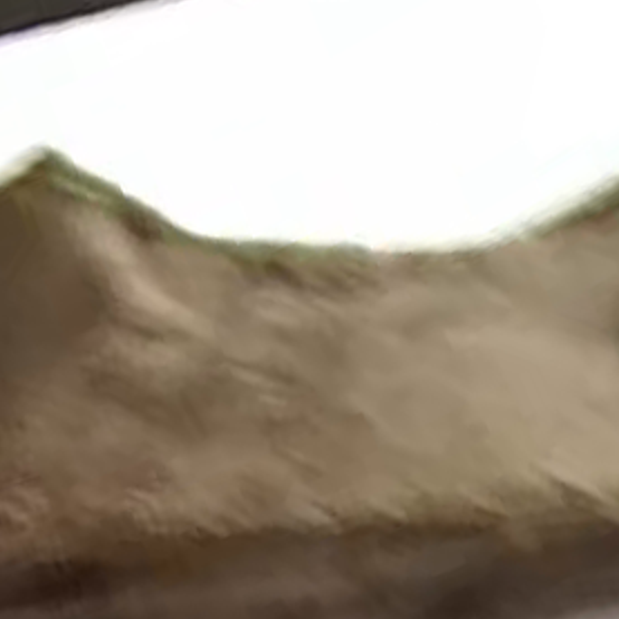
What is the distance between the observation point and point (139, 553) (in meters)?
0.44

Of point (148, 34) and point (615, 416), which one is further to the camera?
point (148, 34)

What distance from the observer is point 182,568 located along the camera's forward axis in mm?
443

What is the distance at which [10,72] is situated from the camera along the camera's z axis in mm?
899

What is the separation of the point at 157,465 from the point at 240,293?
72 millimetres

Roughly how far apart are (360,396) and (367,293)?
45 millimetres

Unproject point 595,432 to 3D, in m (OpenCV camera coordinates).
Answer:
(0.086, 0.037, 0.449)

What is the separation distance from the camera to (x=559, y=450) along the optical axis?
44.4 centimetres

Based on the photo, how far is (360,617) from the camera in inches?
18.00

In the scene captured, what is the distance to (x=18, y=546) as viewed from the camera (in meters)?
0.44

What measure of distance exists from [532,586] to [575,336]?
8.0 centimetres

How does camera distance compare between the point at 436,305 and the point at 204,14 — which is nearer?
the point at 436,305

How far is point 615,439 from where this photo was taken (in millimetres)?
448

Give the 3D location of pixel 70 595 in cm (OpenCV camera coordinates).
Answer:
(-7.2, 8.6, 44.4)

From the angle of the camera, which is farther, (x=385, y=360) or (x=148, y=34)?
(x=148, y=34)

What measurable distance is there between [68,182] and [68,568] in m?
0.13

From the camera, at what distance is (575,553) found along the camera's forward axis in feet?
1.54

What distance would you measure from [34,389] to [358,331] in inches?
4.05

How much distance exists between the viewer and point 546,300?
1.613 ft

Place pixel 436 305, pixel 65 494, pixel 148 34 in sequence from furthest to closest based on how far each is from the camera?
pixel 148 34 → pixel 436 305 → pixel 65 494

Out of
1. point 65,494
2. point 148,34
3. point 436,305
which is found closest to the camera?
point 65,494

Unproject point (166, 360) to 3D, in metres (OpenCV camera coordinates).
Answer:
(-0.045, 0.016, 0.466)

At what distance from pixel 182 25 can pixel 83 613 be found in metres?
0.54
